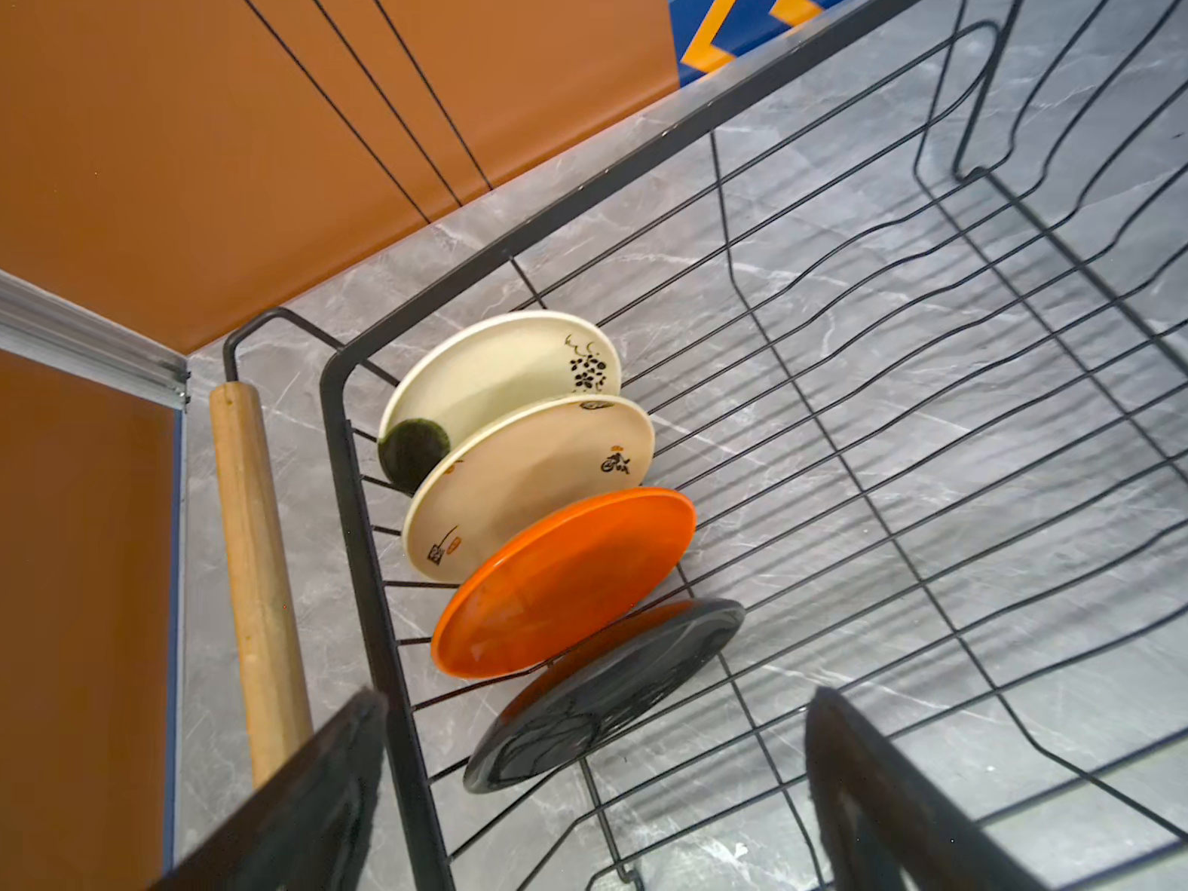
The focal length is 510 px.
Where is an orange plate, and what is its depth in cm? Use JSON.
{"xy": [586, 562], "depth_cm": 27.8}
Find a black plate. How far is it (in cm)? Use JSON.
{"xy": [646, 653], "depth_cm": 20.4}
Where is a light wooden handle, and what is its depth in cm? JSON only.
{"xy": [274, 681], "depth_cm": 17.2}
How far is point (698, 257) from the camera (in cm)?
39.9
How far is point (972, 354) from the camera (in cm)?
31.9
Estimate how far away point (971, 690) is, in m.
0.273
